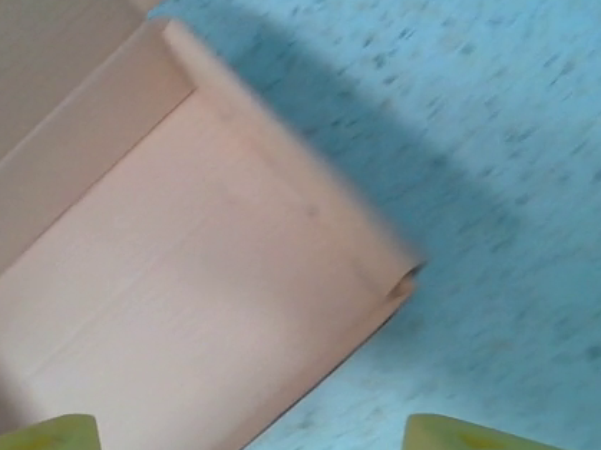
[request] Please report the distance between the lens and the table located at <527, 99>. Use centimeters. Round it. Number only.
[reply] 19
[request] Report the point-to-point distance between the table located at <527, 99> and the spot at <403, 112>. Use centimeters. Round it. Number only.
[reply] 4
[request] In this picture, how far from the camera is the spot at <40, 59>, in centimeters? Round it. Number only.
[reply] 14
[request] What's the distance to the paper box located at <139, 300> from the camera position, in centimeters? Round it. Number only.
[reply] 19
